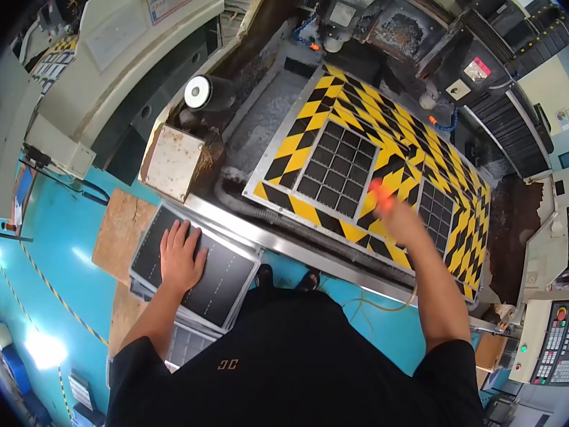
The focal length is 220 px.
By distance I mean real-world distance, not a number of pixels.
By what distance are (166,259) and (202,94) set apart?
0.333m

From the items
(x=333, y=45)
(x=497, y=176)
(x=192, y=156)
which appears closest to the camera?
(x=192, y=156)

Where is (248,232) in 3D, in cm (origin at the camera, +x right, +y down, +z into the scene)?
(-7.0, 3.7, 42.9)

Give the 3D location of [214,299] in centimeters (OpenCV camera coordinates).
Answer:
(-16.0, 19.1, 45.0)

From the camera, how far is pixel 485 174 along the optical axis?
840 mm

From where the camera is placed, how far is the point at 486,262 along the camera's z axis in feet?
2.443

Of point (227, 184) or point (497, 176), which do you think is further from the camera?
point (497, 176)

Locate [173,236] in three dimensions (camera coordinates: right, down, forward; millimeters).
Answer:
(-243, 50, 434)

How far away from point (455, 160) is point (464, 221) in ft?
0.877

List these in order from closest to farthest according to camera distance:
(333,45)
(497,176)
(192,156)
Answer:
1. (192,156)
2. (333,45)
3. (497,176)

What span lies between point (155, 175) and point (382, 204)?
1.584ft

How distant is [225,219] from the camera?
16.58 inches

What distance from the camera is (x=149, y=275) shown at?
1.421 feet

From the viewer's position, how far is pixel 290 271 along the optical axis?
131.2 cm

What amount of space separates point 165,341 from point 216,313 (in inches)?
5.79

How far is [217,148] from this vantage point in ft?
1.611

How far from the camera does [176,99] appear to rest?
376 millimetres

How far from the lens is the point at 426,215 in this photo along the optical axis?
61.5 cm

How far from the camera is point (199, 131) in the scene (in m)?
0.454

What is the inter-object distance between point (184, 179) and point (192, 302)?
10.73 inches

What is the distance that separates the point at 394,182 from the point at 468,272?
50.7cm

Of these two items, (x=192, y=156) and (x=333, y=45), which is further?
(x=333, y=45)
